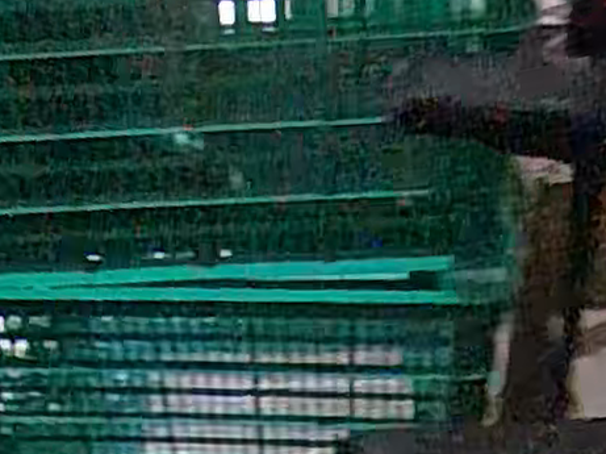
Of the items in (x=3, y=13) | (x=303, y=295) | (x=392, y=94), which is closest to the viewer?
(x=3, y=13)

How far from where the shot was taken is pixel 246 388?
3.332ft

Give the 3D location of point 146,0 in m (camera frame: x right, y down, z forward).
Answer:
(-0.121, -0.175, 0.719)

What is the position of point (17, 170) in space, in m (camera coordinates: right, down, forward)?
(-0.253, -0.050, 0.825)

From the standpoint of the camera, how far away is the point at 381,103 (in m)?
0.810

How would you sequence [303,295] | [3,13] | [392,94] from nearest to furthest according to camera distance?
[3,13] → [392,94] → [303,295]

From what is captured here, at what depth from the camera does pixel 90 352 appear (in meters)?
0.975

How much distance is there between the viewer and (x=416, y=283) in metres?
0.921

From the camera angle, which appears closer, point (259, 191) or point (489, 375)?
point (259, 191)

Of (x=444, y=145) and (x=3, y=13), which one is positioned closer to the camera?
(x=3, y=13)

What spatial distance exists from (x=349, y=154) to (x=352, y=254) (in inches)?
4.40

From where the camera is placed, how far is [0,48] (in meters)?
0.746

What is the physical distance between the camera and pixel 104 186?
0.852 metres

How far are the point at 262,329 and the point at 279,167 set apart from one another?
184 mm

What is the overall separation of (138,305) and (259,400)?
7.13 inches

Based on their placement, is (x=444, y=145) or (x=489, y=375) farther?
(x=489, y=375)

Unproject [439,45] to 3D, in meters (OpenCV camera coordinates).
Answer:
(0.110, -0.147, 0.773)

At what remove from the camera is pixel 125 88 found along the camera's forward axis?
785mm

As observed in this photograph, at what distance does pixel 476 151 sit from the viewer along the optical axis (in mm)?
846

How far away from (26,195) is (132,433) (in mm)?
349

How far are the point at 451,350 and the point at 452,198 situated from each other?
0.175 metres

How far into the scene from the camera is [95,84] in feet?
2.546

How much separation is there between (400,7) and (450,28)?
45mm
